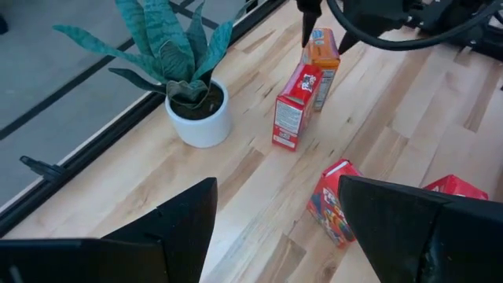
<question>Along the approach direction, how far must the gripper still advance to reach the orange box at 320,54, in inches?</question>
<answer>11.5 in along the approach axis.</answer>
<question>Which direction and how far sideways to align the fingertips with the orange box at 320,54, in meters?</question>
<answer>Estimate: 0.084 m right.</answer>
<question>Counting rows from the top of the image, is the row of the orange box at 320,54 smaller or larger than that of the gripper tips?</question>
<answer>The row number is smaller for the orange box at 320,54.</answer>
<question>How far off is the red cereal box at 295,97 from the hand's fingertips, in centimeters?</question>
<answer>My estimate: 23.7 cm.</answer>
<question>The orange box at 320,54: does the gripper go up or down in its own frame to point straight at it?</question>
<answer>You'd move up.</answer>
